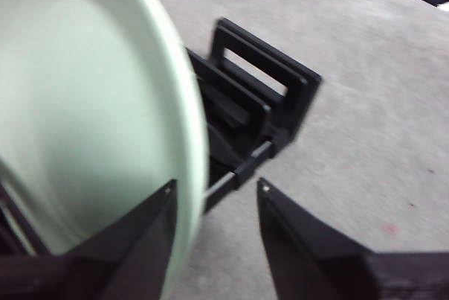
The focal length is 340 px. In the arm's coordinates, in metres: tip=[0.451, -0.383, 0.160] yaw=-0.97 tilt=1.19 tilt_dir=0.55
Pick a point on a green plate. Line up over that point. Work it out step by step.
Green plate: pixel (70, 91)
Where the gripper would land: below the picture
Gap right in the picture: about -0.080 m
Gap up in the picture: about 0.072 m
Picture right, in the arm's axes = (cos(yaw), sin(yaw)) = (cos(-0.97), sin(-0.97)) = (0.565, -0.825)
Picture up, in the arm's axes = (-sin(yaw), cos(yaw)) = (0.825, 0.565)
Move = gap right * picture right + gap up * picture up = -0.080 * (0.565, -0.825) + 0.072 * (0.825, 0.565) = (0.014, 0.107) m
Target = tip + move = (0.451, -0.383) + (0.014, 0.107) = (0.465, -0.276) m
Distance to move = sqrt(0.014^2 + 0.107^2) = 0.108 m
Already lined up (within 0.02 m)? 0.108 >= 0.02, so no
